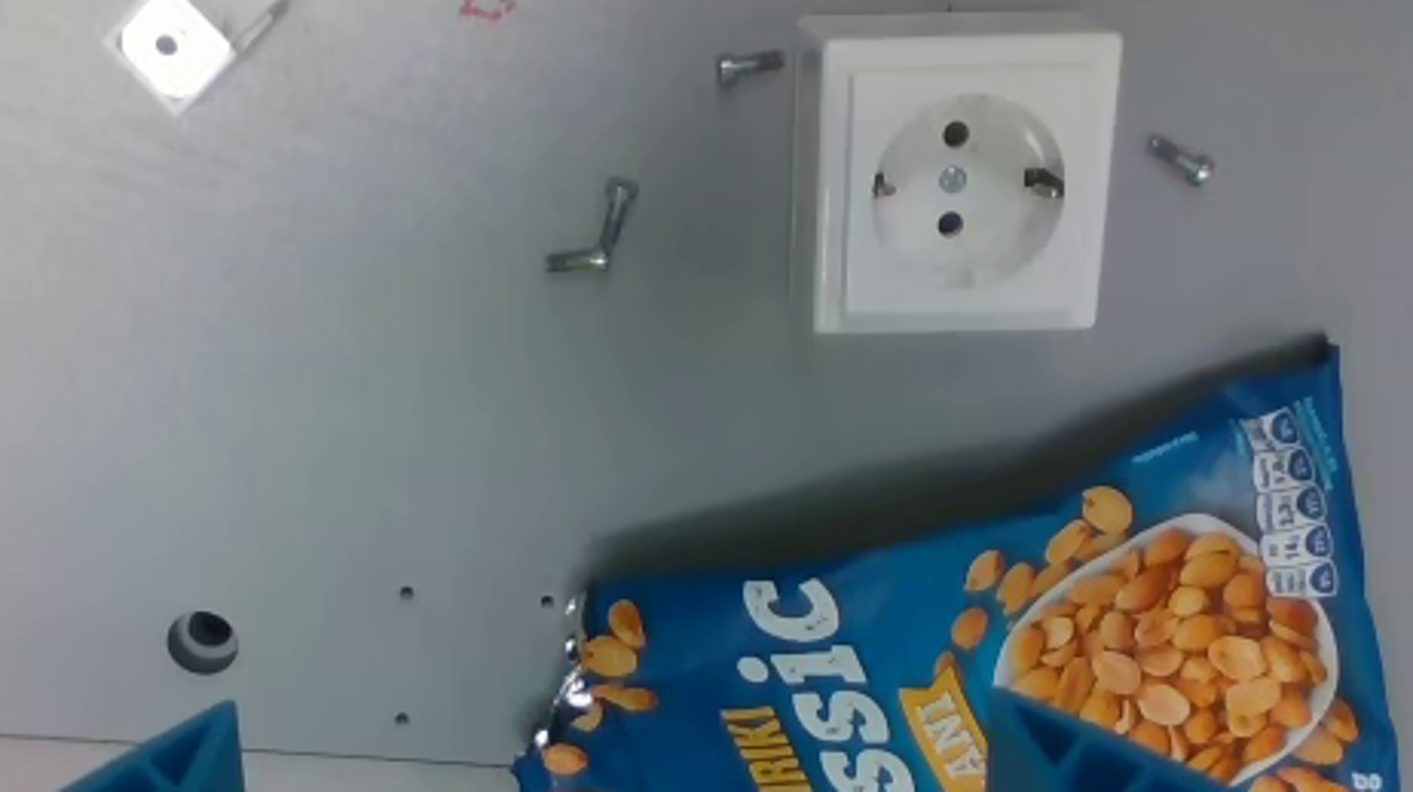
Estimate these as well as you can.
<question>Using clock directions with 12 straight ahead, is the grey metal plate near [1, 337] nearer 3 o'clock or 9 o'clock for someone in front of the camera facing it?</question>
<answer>3 o'clock</answer>
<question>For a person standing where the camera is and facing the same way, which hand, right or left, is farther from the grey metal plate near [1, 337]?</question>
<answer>right</answer>
